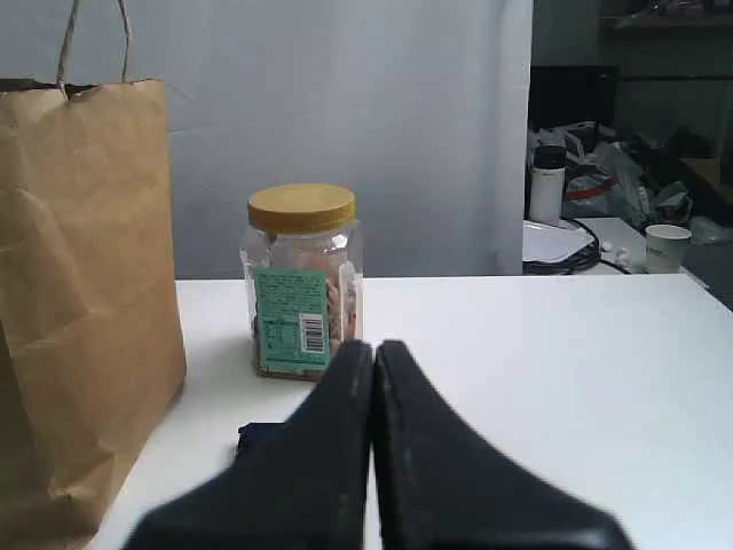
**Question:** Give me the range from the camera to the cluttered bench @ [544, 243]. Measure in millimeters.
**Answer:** About 1152 millimeters.

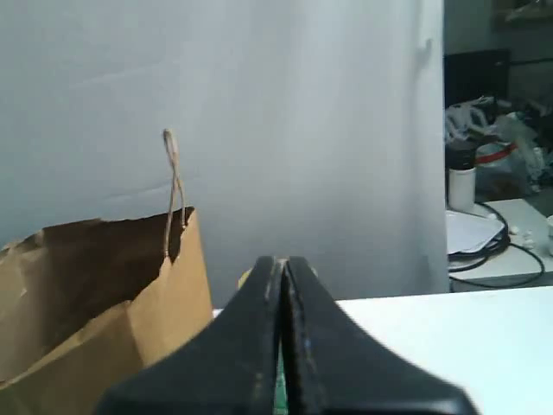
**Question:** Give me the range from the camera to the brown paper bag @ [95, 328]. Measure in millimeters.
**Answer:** About 287 millimeters.

